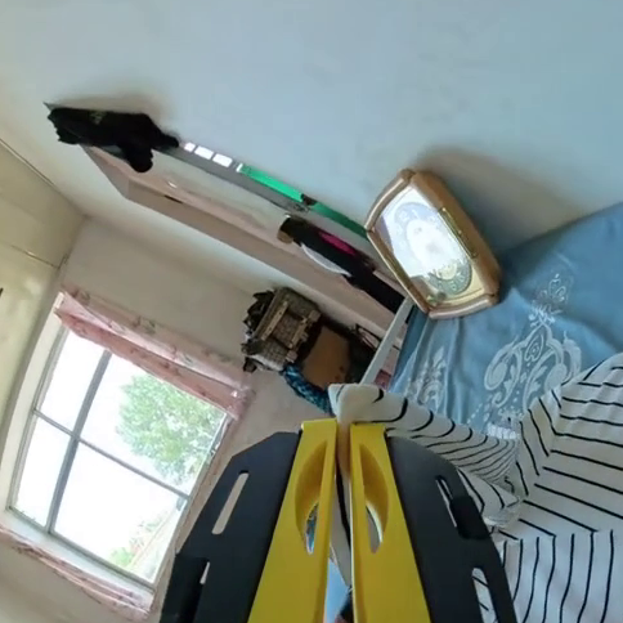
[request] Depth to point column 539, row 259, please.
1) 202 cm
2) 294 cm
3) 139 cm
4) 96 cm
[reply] 4
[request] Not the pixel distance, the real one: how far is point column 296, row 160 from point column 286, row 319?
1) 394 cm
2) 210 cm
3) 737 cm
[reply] 2
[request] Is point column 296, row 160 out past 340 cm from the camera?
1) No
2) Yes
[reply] 1
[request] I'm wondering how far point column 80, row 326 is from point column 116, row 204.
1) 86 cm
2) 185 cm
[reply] 2
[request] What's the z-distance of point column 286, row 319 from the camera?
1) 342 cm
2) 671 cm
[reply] 1
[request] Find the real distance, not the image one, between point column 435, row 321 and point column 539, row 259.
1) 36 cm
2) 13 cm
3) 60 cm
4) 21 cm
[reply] 3
